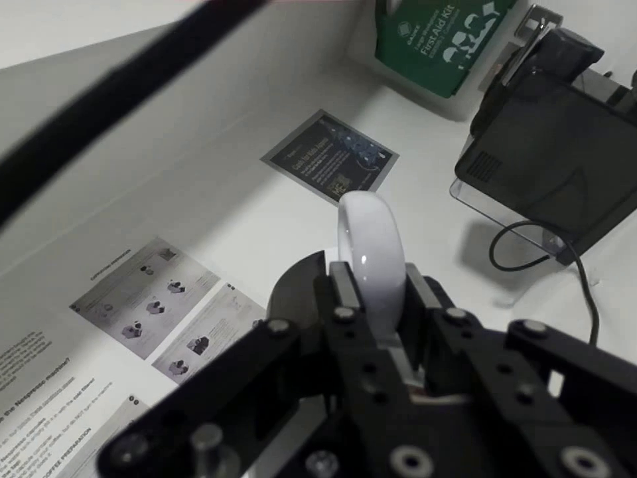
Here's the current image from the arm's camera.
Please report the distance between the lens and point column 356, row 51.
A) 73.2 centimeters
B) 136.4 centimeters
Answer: B) 136.4 centimeters
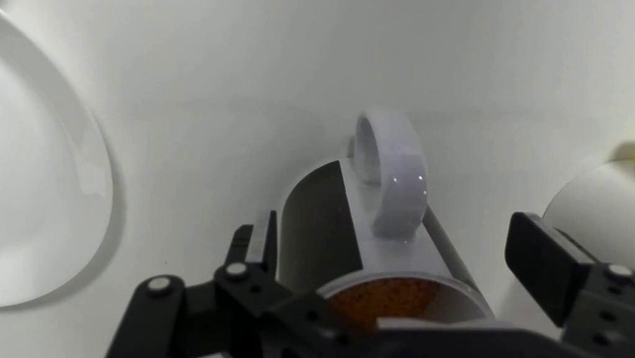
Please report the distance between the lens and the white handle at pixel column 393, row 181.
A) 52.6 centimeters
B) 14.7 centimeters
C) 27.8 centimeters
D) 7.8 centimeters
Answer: B) 14.7 centimeters
